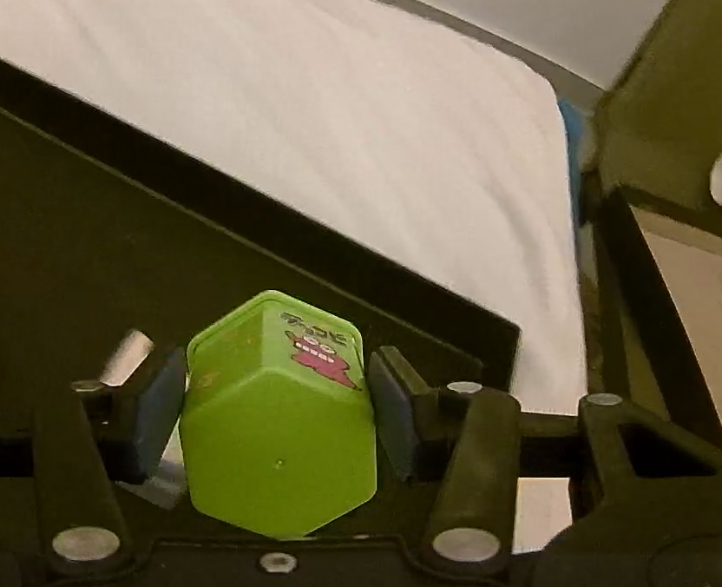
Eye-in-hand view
What's the range from the camera to the black tray at (171, 218)? I need it in mm. Answer in a sentence.
=> The black tray at (171, 218) has a depth from the camera of 326 mm.
How far away does the green hexagonal box at (277, 410) sit from the point where this was shot? I need it in mm. Answer in a sentence.
=> The range from the camera to the green hexagonal box at (277, 410) is 122 mm.
Which of these two is further from the camera: the surface at (493, 432), the surface at (443, 359)? Answer in a sentence.
=> Of the surface at (493, 432) and the surface at (443, 359), the camera is farther from the surface at (443, 359).
Say the depth of the surface at (237, 116). I need it in mm. Answer in a sentence.
=> Seen from the camera, the surface at (237, 116) lies at a depth of 385 mm.
Distance from the surface at (112, 66) to the black tray at (171, 218)? I need it in mm. Answer in a sentence.
=> Measured point to point, the black tray at (171, 218) and the surface at (112, 66) are 131 mm apart.
Can you tell how far the surface at (503, 190) is from the camera? I need it in mm. Answer in a sentence.
=> The range from the camera to the surface at (503, 190) is 427 mm.
